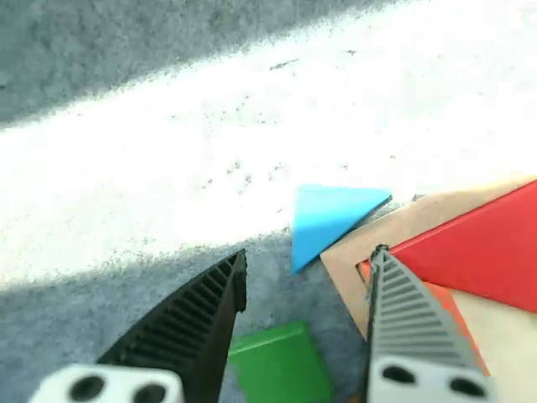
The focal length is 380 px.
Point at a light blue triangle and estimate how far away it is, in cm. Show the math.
Position in the image: (327, 211)
Endpoints: (303, 185), (342, 234)
Span in pixels = √((342 − 303)² + (234 − 185)²) = 63 px
True span ≈ 2.4 cm
Distance = focal length × true span / span in pixels = 380 × 2.4 / 63 = 14.5 cm
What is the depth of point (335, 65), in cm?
13.4
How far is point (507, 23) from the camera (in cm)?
12.6
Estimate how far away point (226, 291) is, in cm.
10.6
